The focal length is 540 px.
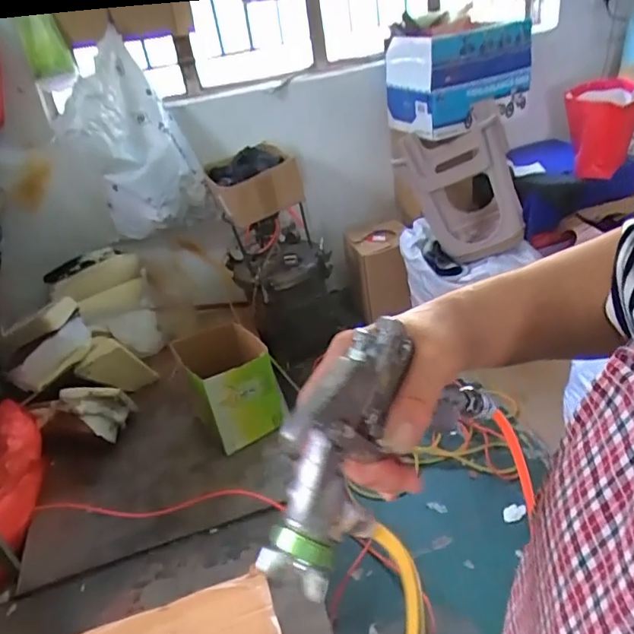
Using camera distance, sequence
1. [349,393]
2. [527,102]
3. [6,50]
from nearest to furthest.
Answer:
[349,393], [6,50], [527,102]

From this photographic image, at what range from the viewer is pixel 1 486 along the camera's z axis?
4.418 ft

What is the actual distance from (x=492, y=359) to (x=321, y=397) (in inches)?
6.37

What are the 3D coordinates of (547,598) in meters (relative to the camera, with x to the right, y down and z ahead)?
(0.111, 0.136, 0.262)

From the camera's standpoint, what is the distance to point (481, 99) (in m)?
1.917

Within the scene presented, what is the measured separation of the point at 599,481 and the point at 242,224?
1758 millimetres

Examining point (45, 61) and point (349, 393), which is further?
point (45, 61)

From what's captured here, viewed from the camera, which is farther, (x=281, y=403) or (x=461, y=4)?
(x=461, y=4)

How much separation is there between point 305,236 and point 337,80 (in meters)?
0.710

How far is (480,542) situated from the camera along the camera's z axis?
139.9cm

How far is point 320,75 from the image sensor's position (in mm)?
2122

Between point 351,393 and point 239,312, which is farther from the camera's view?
point 239,312

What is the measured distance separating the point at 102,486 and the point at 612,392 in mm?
1614

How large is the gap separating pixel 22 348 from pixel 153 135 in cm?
74.1

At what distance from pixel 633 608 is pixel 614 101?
232.9 centimetres

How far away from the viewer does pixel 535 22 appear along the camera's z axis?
2302 mm

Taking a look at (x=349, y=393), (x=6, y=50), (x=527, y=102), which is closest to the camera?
(x=349, y=393)

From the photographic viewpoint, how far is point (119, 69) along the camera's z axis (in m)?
1.524

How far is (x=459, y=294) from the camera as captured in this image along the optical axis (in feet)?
1.164

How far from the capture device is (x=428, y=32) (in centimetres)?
213.0

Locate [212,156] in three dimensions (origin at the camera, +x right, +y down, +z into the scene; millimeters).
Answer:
(-459, -706, 2387)

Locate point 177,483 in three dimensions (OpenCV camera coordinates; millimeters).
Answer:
(-388, 462, 1512)

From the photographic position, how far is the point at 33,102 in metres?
1.604
